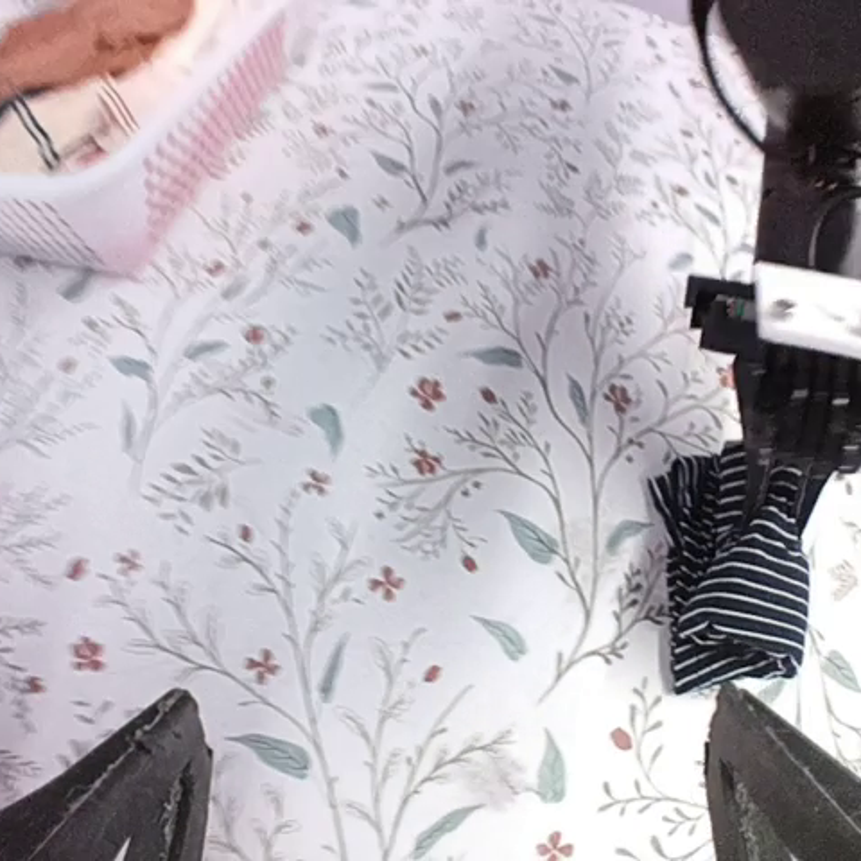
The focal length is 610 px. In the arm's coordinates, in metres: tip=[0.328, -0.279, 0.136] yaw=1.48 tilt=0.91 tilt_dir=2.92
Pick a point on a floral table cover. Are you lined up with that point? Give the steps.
Floral table cover: pixel (311, 474)
Where the gripper would land if lowered vertically: (402, 712)
Gap right in the image: about -0.042 m
Gap up in the image: about 0.101 m
Image right, in the arm's axes = (cos(yaw), sin(yaw)) = (cos(1.48), sin(1.48)) = (0.091, 0.996)
Image up, in the arm's axes = (-sin(yaw), cos(yaw)) = (-0.996, 0.091)
Move = gap right * image right + gap up * image up = -0.042 * (0.091, 0.996) + 0.101 * (-0.996, 0.091) = (-0.104, -0.033) m
New position = tip + move = (0.328, -0.279) + (-0.104, -0.033) = (0.224, -0.312) m
Length of the move = sqrt((-0.104)^2 + (-0.033)^2) = 0.109 m
Lined up (within 0.02 m)? 0.109 >= 0.02, so no
